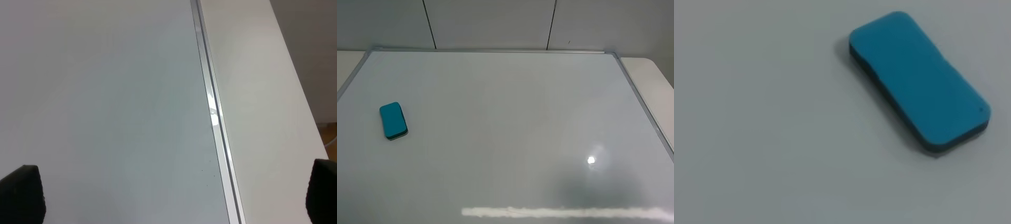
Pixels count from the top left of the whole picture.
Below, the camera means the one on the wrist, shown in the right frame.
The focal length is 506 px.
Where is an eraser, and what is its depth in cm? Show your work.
Position in the image: (919, 83)
Edges: (872, 22), (966, 140)
Apparent size = sqrt((966 - 872)^2 + (140 - 22)^2) = 151 px
Real size: about 9.8 cm
Distance from the camera = focal length * real size / apparent size = 506 * 9.8 / 151 = 32.8 cm
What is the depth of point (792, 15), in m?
0.357
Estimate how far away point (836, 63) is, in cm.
34.3
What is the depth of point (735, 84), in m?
0.336
